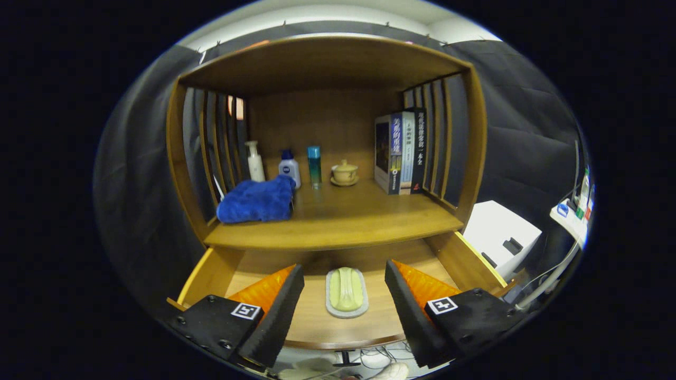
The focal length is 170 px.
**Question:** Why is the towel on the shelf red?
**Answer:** It isn't red, the towel on the shelf is blue.

**Question:** what depth is the blue cap at 287,154 at
(Unit: millimetres)
**Answer:** 440 millimetres

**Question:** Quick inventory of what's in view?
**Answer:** A wooden shelf unit holding a cloth, some bottles, a lidded cup and books, with a pale green item on a dish below and two gripper fingers in front.

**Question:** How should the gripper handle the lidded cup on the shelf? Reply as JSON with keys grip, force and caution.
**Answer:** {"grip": "around the body of the cup, not by the lid", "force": "light", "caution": "keep it upright so the lid doesn't slide off"}

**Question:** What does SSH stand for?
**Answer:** Secure Shell

**Question:** If I drew a straight line from the point at 211,274 to the folded blue towel at 257,201, how long would it be? (Unit: millimetres)
**Answer:** 189 millimetres

**Question:** Which one is farther, camera-wise: the spot at pixel 351,320 or the saucer at 344,183?
**Answer:** the saucer at 344,183

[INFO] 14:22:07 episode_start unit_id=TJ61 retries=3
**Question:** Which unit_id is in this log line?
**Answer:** The unit_id is TJ61.

**Question:** Based on this photo, what's the distance between the spot at pixel 403,253 and the teal bottle at 314,165? (Unit: millimetres)
**Answer:** 341 millimetres

